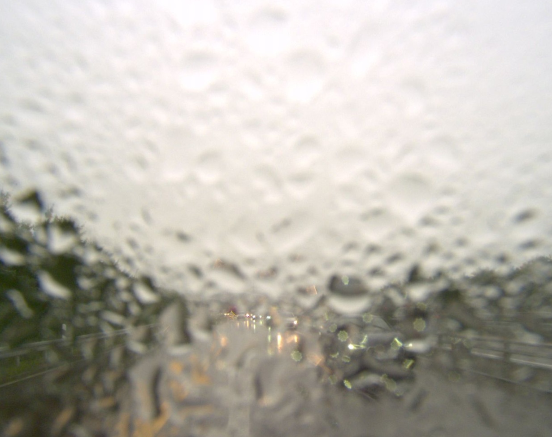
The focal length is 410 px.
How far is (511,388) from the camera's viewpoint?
7788mm

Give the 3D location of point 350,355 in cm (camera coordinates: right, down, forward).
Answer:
(186, 343, 992)

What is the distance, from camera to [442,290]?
79041mm

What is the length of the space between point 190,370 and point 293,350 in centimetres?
560

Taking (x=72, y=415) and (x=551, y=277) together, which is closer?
(x=72, y=415)

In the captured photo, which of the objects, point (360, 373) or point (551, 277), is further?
point (551, 277)

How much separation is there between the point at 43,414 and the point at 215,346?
13734mm

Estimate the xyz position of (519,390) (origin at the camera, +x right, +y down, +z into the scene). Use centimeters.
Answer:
(472, 332, 767)

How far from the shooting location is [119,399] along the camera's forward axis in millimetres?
7553

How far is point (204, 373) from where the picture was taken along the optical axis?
1084 cm

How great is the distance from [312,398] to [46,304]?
19.6m

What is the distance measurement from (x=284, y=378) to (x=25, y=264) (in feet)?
51.2

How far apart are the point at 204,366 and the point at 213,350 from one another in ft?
17.9

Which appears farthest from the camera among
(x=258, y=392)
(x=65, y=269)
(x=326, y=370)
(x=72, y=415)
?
(x=65, y=269)

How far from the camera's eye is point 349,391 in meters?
7.99

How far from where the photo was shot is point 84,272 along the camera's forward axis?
93.4ft

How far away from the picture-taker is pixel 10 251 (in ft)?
61.9

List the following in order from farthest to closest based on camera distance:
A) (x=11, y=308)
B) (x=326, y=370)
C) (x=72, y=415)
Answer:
(x=11, y=308) → (x=326, y=370) → (x=72, y=415)

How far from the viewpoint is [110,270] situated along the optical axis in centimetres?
3583

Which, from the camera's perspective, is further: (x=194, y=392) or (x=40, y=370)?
(x=40, y=370)

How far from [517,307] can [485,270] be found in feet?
36.2

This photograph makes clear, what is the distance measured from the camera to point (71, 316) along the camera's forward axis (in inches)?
963

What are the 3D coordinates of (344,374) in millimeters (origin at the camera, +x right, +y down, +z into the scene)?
(1732, 3973, 9995)
